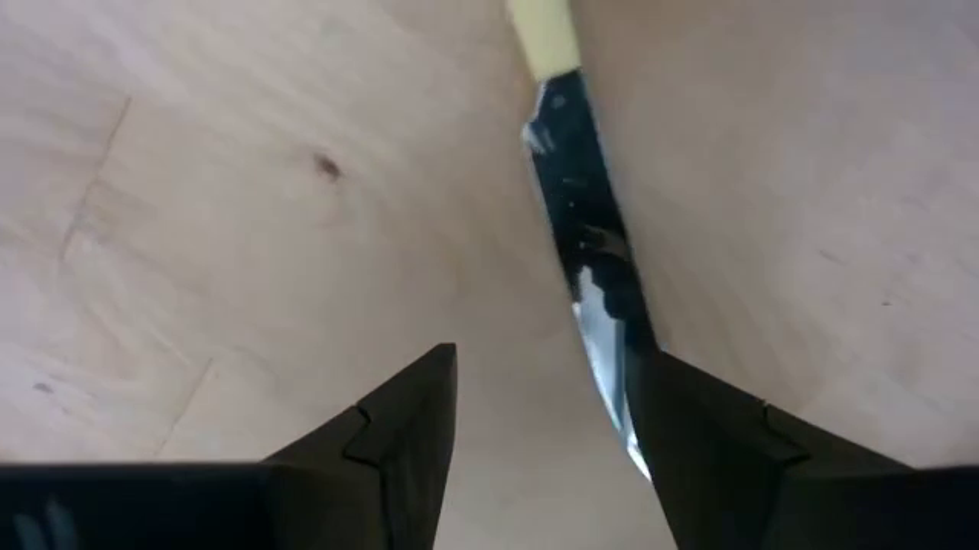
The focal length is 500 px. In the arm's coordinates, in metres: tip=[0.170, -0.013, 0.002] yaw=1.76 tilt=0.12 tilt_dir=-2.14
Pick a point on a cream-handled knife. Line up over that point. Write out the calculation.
Cream-handled knife: at (589, 260)
Going straight down, the gripper lands at: (539, 344)
Offset right in the image ≈ 0.011 m
Offset up in the image ≈ 0.021 m
Image right, in the arm's axes = (cos(yaw), sin(yaw)) = (cos(1.76), sin(1.76)) = (-0.188, 0.982)
Image up, in the arm's axes = (-sin(yaw), cos(yaw)) = (-0.982, -0.188)
Move = offset right · image right + offset up · image up = 0.011 · (-0.188, 0.982) + 0.021 · (-0.982, -0.188) = (-0.023, 0.007) m
Target = tip + move = (0.170, -0.013) + (-0.023, 0.007) = (0.147, -0.006) m
Length of the move = √((-0.023)² + 0.007²) = 0.024 m
Already lined up (within 0.02 m)? 0.024 ≥ 0.02, so no
